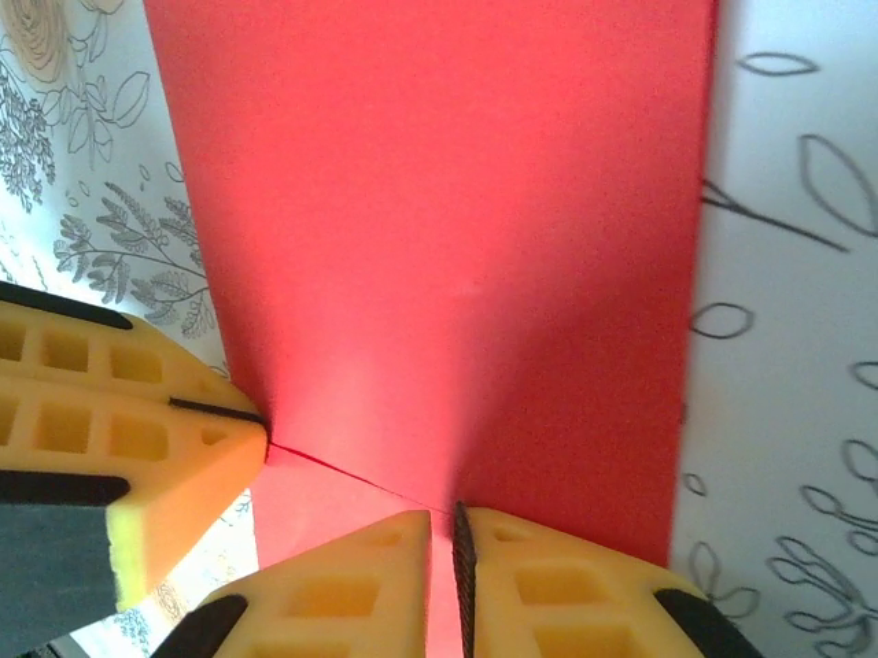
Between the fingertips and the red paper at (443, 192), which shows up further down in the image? In the image, the fingertips appear further down.
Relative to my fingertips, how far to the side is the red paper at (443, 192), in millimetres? 1 millimeter to the left.
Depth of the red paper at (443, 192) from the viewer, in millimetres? 77 millimeters.
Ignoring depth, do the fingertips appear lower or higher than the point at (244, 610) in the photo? In the photo, the fingertips appear higher than the point at (244, 610).
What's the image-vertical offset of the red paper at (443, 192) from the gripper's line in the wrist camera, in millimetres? 57 millimeters up.
